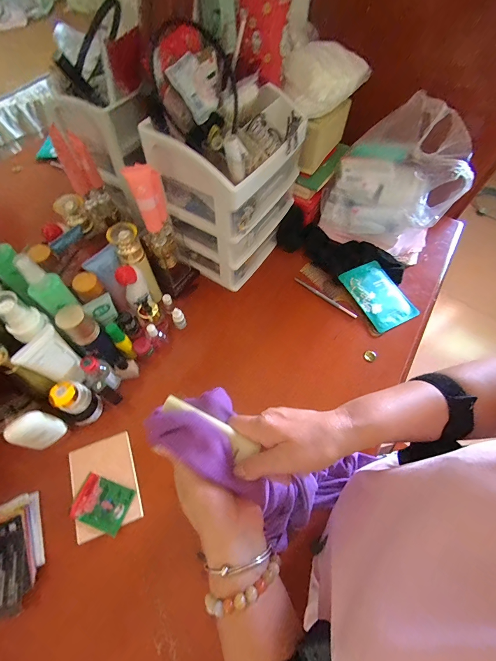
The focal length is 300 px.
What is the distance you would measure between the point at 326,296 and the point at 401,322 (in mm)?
150

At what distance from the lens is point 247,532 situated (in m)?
0.268

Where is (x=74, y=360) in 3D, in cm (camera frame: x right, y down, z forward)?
(-25.4, 4.4, 43.4)

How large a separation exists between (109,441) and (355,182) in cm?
66.2

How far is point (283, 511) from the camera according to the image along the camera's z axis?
0.387m

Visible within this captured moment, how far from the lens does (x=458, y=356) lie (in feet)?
6.156

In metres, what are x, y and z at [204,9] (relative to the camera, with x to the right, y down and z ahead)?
(-0.063, -0.468, 0.432)

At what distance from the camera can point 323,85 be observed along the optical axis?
1.623ft

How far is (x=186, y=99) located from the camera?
1.370 feet

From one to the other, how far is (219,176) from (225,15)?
0.243 m

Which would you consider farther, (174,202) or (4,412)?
(174,202)

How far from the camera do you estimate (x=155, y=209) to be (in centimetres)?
43.9

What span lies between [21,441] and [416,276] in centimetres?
74.5

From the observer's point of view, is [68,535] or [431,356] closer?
[68,535]

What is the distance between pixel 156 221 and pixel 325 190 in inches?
14.99

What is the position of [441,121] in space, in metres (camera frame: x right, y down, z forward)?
(0.347, -0.377, 0.532)

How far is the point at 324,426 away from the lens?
0.266 metres

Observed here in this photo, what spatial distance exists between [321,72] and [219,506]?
0.639 m

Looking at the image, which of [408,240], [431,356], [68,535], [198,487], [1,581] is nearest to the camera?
[198,487]

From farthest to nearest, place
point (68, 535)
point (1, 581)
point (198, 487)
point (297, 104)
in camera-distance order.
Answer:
point (297, 104) → point (68, 535) → point (1, 581) → point (198, 487)

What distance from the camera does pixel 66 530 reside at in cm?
43.6

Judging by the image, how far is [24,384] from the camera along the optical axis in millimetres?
414

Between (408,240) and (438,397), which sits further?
(408,240)
